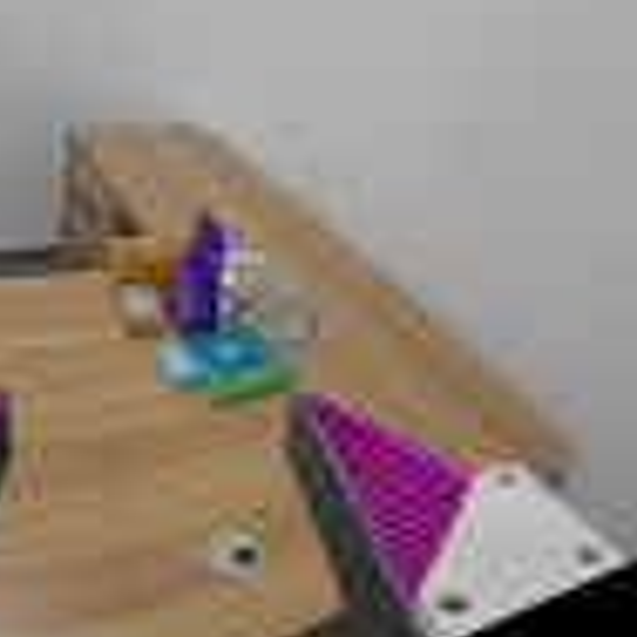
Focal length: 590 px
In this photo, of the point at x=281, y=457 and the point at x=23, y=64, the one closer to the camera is the point at x=281, y=457.
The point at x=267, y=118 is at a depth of 1.6 m.
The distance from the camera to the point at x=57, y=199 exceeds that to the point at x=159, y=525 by 1.4 m.
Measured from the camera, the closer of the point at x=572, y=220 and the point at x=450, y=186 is the point at x=572, y=220.
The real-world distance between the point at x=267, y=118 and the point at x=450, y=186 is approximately 0.6 m.
